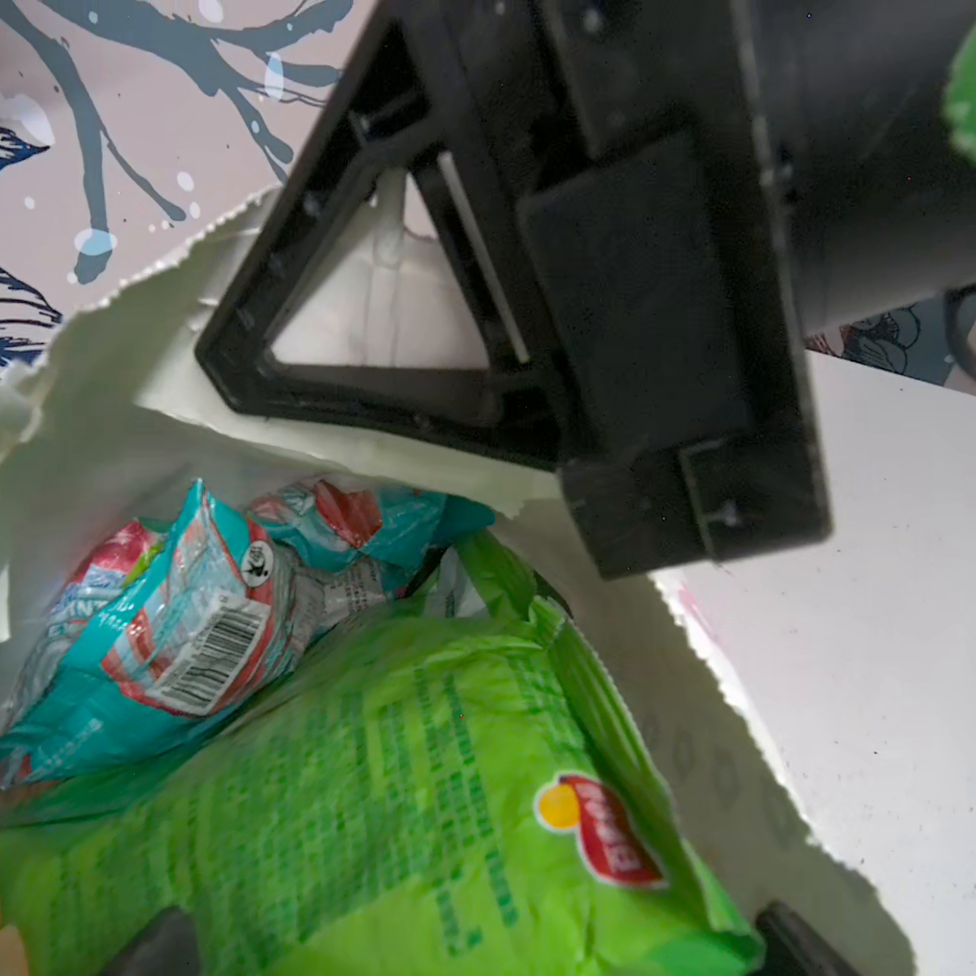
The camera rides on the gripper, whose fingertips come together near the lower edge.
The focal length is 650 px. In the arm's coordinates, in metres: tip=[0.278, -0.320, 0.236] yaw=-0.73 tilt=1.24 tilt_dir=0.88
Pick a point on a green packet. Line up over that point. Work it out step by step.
Green packet: at (424, 859)
Spot straight below the gripper: (468, 931)
Offset right in the image: about -0.007 m
Offset up in the image: about 0.009 m
Image right, in the arm's axes = (cos(yaw), sin(yaw)) = (cos(-0.73), sin(-0.73)) = (0.745, -0.667)
Image up, in the arm's axes = (-sin(yaw), cos(yaw)) = (0.667, 0.745)
Move = offset right * image right + offset up * image up = -0.007 * (0.745, -0.667) + 0.009 * (0.667, 0.745) = (0.001, 0.011) m
Target = tip + move = (0.278, -0.320) + (0.001, 0.011) = (0.279, -0.309) m
Distance to move = sqrt(0.001^2 + 0.011^2) = 0.011 m
Lined up already (within 0.02 m)? 0.011 < 0.02, so yes
